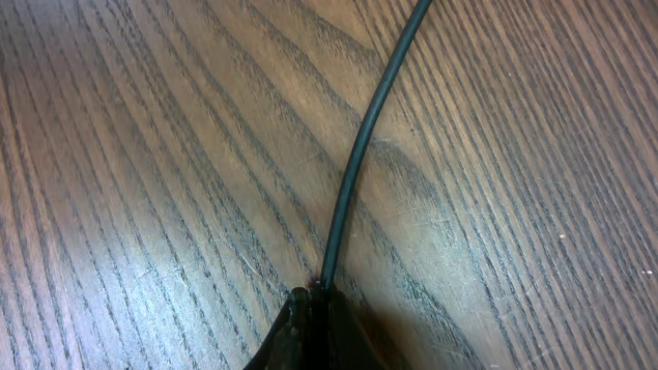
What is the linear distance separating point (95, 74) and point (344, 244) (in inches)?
4.09

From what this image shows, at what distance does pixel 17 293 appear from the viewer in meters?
0.106

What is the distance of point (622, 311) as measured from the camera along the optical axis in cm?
9.6

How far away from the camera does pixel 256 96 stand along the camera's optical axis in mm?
111

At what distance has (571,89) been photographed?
105 mm

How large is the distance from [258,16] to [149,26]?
1.54 inches

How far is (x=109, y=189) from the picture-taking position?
0.359ft

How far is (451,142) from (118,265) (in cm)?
11.2

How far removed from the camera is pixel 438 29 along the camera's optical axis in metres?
0.110

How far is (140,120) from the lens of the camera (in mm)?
112

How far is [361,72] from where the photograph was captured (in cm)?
11.0

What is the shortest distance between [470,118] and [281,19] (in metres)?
0.071

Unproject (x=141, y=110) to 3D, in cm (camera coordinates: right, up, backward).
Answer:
(-6.4, 2.5, -11.2)

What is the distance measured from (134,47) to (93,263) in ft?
0.245

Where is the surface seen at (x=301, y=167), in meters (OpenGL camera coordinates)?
(-0.009, 0.006, -0.107)

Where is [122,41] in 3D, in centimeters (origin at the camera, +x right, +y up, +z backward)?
(-7.3, 5.0, -11.6)

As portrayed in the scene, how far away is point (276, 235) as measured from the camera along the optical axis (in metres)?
0.104

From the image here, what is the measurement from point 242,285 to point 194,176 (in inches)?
1.50
